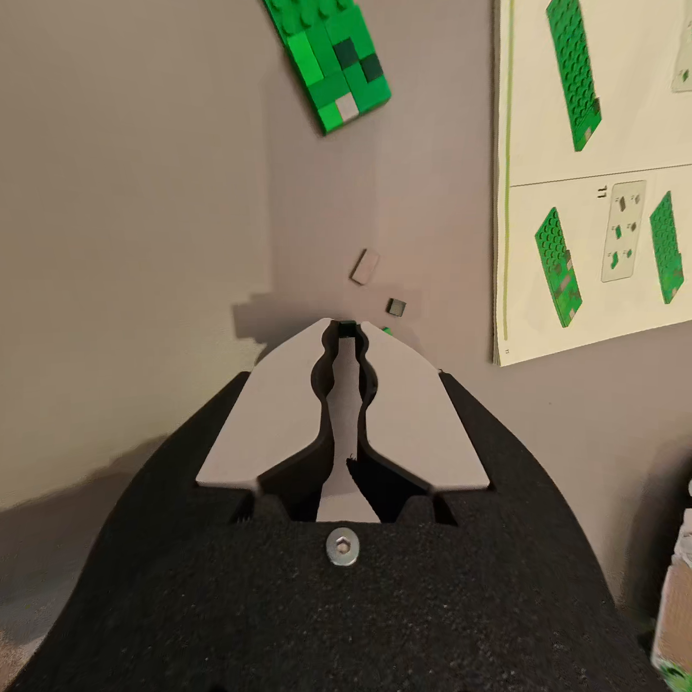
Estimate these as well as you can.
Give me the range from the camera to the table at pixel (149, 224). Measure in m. 0.121 metres
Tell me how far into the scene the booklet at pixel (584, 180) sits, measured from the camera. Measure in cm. 15.6 centimetres
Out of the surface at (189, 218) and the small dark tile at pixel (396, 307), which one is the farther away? The small dark tile at pixel (396, 307)
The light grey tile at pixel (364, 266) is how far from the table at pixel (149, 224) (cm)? 9.4 centimetres
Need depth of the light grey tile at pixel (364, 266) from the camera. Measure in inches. 5.6 inches
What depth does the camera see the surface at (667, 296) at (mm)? 191 millimetres
